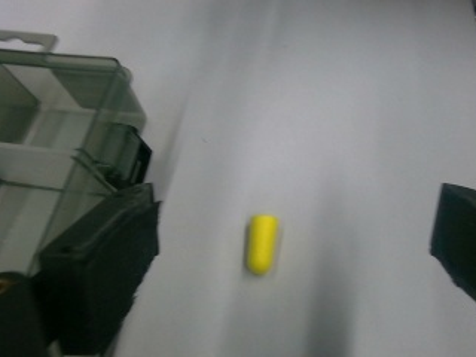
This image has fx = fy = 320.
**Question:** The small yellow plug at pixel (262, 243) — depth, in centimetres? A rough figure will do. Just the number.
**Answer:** 14

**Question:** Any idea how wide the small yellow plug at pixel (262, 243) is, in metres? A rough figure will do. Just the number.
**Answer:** 0.01

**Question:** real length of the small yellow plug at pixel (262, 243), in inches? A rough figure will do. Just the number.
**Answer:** 1

